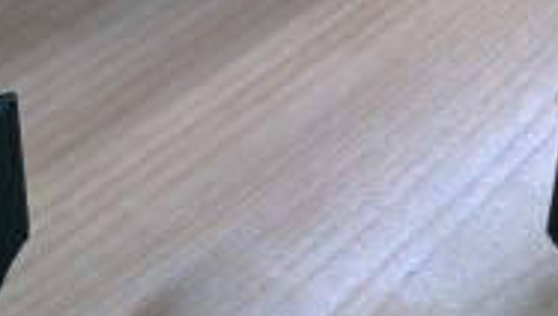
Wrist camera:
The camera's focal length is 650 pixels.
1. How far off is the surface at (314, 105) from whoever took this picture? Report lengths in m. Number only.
0.187
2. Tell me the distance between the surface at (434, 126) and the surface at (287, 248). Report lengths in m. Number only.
0.051
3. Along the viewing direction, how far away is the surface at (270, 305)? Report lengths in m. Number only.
0.158
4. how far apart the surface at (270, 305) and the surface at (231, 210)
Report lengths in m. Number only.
0.028
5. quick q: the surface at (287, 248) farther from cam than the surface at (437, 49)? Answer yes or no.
No
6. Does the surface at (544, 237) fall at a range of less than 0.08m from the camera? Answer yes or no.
No
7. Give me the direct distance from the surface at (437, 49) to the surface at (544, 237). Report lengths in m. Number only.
0.062
